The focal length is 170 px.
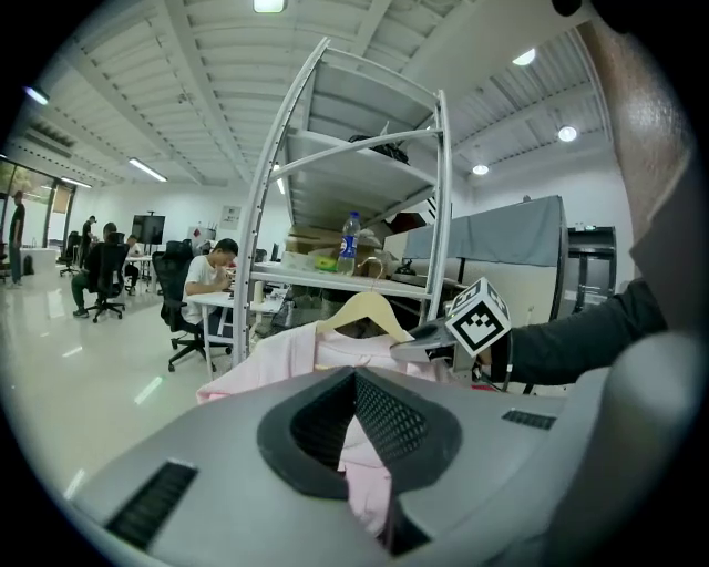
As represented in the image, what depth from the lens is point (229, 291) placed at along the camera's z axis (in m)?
1.189

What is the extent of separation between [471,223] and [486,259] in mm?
495

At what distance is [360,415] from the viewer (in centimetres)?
9.1

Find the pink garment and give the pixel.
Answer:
(371, 487)

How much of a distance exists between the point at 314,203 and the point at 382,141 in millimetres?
702

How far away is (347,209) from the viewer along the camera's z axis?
1.099 meters

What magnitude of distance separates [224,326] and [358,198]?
48.52 inches

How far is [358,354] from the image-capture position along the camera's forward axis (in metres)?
0.288

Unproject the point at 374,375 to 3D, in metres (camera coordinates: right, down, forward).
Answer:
(0.012, 0.057, 0.090)

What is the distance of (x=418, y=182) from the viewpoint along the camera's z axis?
0.606m

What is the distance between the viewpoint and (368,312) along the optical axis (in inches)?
11.82

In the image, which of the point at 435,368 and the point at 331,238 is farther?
the point at 331,238

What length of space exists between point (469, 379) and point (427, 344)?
0.309 ft

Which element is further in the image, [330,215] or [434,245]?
[330,215]

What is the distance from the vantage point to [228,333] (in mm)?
980

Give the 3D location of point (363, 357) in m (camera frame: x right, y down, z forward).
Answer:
(0.018, 0.142, 0.288)

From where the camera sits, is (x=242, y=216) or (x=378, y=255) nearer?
(x=378, y=255)

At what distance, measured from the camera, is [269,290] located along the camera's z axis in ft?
4.400
